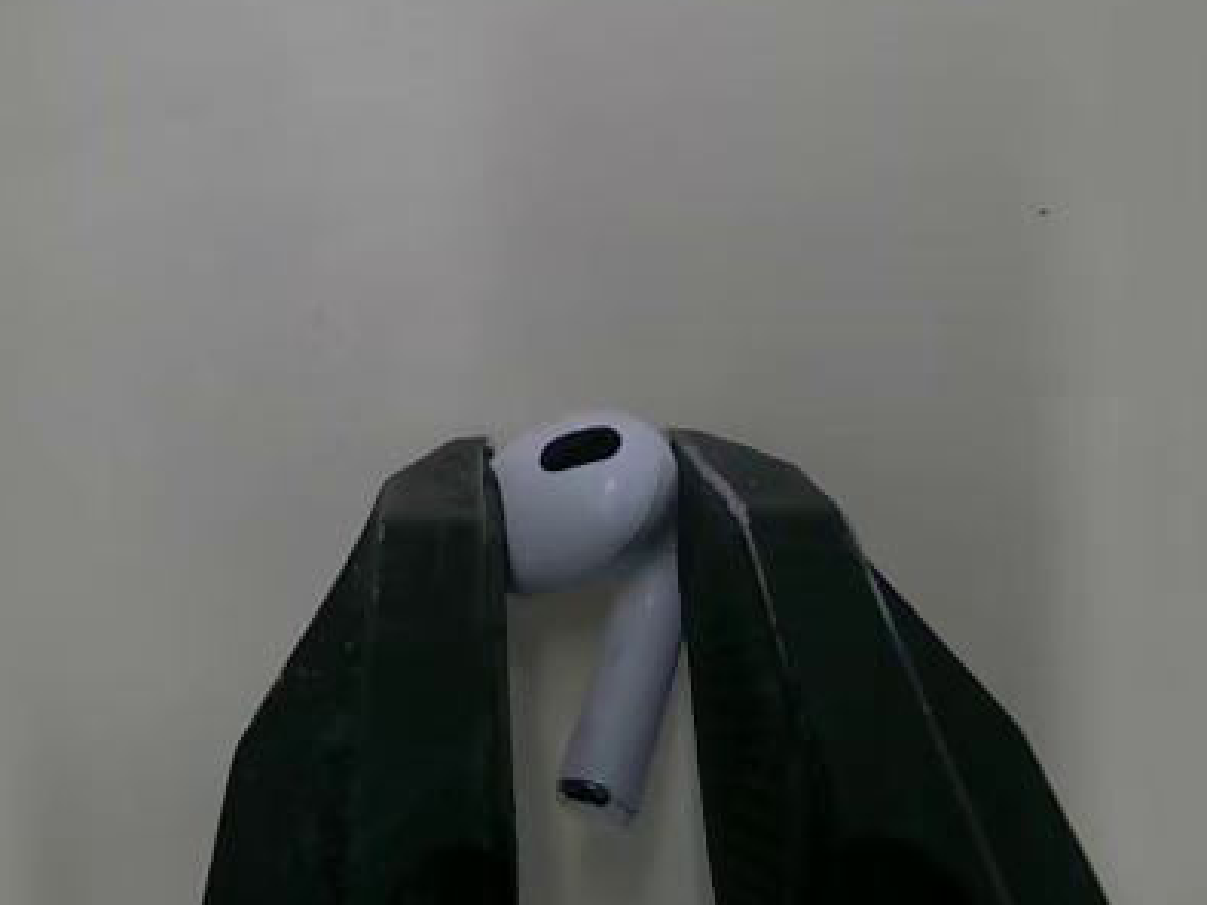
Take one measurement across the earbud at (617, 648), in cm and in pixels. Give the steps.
True size ≈ 3.0 cm
Edge pixels: (576, 416), (642, 790)
Apparent size = √((642 − 576)² + (790 − 416)²) = 380 px
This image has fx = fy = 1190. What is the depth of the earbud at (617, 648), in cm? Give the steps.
Depth = focal length × true size / apparent size = 1190 × 3.0 / 380 = 9.4 cm
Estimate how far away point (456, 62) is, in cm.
10.8
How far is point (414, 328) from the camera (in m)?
0.107
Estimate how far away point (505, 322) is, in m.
0.106
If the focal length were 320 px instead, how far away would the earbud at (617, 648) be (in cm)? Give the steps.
Depth = focal length × true size / apparent size = 320 × 3.0 / 380 = 2.5 cm
